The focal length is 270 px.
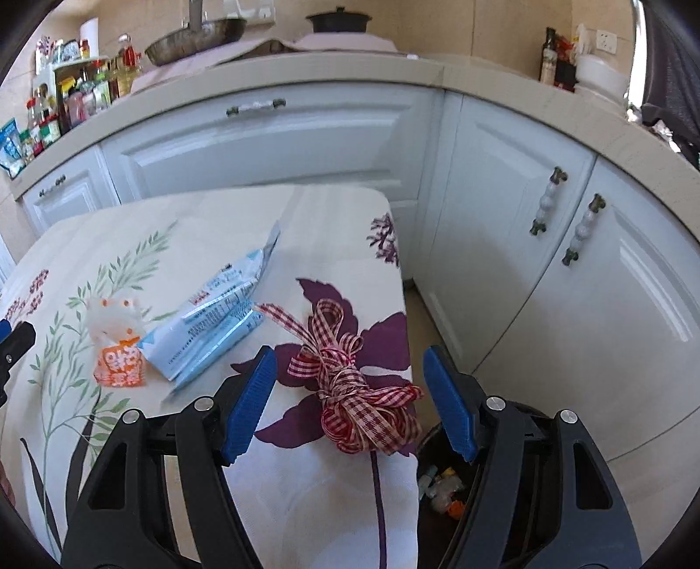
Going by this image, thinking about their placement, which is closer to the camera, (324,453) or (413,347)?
(324,453)

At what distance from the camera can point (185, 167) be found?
47.4 centimetres

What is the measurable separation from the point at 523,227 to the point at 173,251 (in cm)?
50.8

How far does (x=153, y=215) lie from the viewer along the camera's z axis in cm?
28.2

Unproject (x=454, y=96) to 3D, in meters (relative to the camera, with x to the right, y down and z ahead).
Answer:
(0.231, -0.412, 0.464)

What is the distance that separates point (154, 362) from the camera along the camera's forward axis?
120 mm

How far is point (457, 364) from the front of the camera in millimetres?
704

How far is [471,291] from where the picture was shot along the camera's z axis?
59.6 cm

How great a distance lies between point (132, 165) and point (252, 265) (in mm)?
559

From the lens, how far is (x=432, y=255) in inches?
29.96

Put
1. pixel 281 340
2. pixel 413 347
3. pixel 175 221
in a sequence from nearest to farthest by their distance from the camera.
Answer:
pixel 281 340, pixel 175 221, pixel 413 347

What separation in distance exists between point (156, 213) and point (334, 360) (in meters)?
0.322

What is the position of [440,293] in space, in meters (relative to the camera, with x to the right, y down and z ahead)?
(0.260, 0.031, 0.757)

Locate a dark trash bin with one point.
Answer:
[442, 486]

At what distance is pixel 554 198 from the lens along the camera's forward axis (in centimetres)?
30.6

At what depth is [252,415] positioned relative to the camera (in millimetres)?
85

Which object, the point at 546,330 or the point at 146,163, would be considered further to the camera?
the point at 146,163

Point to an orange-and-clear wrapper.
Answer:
(118, 350)

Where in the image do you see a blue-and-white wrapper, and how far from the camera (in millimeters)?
(209, 323), 150 millimeters

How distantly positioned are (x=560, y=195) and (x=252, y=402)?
1.433ft
